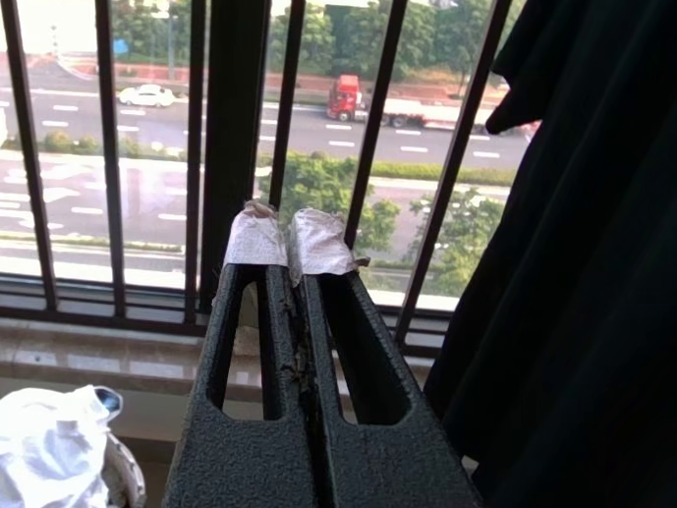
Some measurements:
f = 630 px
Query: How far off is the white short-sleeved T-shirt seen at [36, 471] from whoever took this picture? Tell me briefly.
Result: The white short-sleeved T-shirt seen at [36, 471] is at a depth of 76.1 cm.
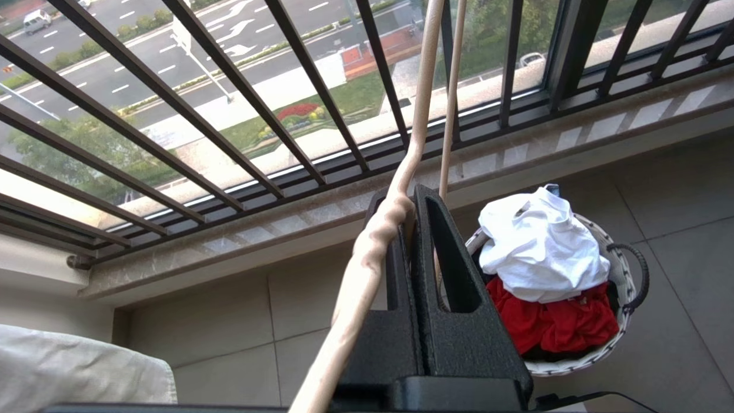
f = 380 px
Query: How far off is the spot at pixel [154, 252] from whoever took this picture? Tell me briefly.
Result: The spot at pixel [154, 252] is at a depth of 126.8 cm.
